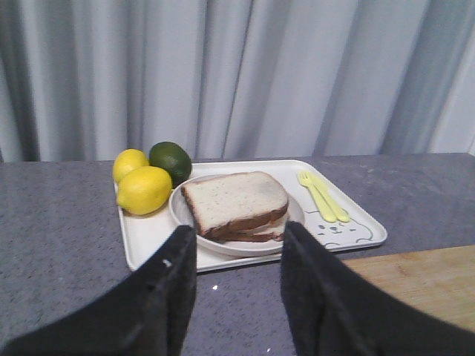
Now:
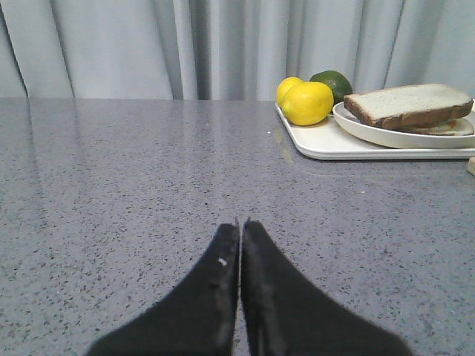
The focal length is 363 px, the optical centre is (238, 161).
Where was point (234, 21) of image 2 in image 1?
[64, 76]
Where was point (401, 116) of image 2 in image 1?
[229, 223]
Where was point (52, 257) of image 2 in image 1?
out of view
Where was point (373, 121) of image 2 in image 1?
[203, 232]
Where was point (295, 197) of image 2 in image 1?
out of view
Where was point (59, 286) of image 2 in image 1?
out of view
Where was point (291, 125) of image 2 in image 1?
[127, 214]
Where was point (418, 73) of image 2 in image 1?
[255, 131]
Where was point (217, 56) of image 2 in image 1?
[44, 114]
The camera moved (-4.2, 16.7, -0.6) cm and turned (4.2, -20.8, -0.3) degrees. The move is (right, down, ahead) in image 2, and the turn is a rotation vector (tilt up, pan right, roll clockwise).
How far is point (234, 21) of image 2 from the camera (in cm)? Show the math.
In image 1: (64, 76)
Lens distortion: small
Without the rotation = (64, 76) rotated by (-4.2, 20.8, 0.3) degrees = (209, 110)
Shift in y = 110 - 21 = 89 px
Pixels from centre = 110 - 161 = -51 px
Depth = (focal length · move down - pixels from centre · move ahead) / shift = (363 · 16.7 - (-51) · (-0.6)) / 89 = (6062.1 - 30.6) / 89 = 6031.5 / 89 = 67.8 cm
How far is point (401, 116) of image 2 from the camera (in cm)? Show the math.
In image 1: (229, 223)
Lens distortion: small
Without the rotation = (229, 223) rotated by (-4.2, 20.8, 0.3) degrees = (366, 256)
Shift in y = 256 - 116 = 140 px
Pixels from centre = 256 - 161 = 95 px
Depth = (focal length · move down - pixels from centre · move ahead) / shift = (363 · 16.7 - 95 · (-0.6)) / 140 = (6062.1 - (-57)) / 140 = 6119.1 / 140 = 43.7 cm
